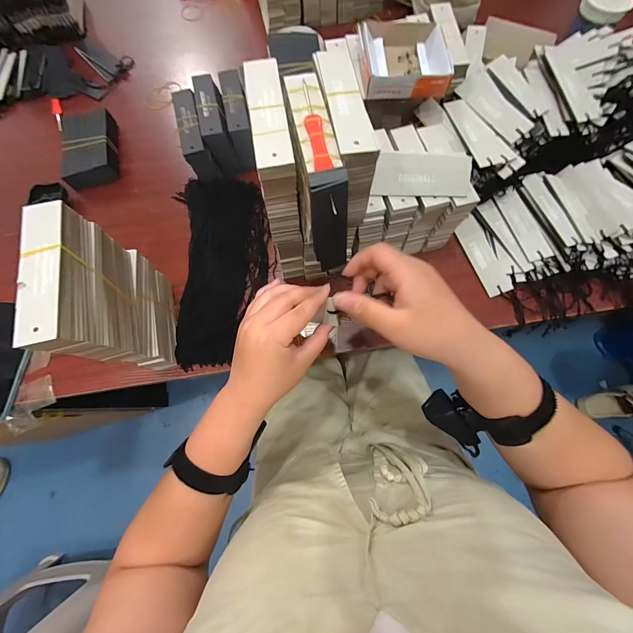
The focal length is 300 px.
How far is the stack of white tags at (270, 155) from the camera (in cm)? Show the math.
Endpoints: (259, 60), (294, 279)
Physical size ~ 26.8 cm
Size in the image = sqrt((294 - 259)**2 + (279 - 60)**2) = 222 px
Distance = focal length * physical size / size in the image = 300 * 26.8 / 222 = 36.2 cm
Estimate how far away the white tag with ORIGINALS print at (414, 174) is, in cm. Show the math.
Endpoints: (373, 173), (470, 176)
Physical size ~ 11.6 cm
Size in the image = sqrt((470 - 373)**2 + (176 - 173)**2) = 97 px
Distance = focal length * physical size / size in the image = 300 * 11.6 / 97 = 35.9 cm
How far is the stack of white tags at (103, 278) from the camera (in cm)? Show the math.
Endpoints: (62, 202), (62, 354)
Physical size ~ 16.8 cm
Size in the image = 354 - 202 = 152 px
Distance = focal length * physical size / size in the image = 300 * 16.8 / 152 = 33.2 cm
